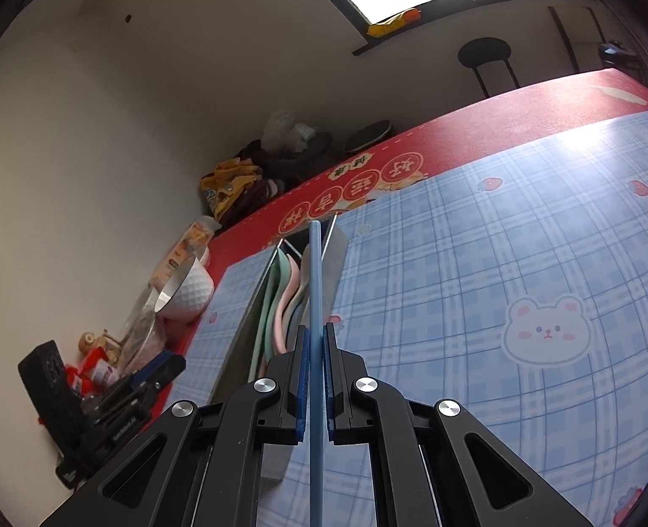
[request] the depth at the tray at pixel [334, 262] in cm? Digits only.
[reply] 28
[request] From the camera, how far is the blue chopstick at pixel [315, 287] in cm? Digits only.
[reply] 13
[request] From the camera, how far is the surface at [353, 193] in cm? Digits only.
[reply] 40
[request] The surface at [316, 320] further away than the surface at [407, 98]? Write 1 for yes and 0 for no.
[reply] 0
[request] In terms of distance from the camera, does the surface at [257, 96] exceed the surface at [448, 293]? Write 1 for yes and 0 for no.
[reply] 1
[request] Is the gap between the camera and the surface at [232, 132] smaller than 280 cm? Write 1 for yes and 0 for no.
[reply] 1
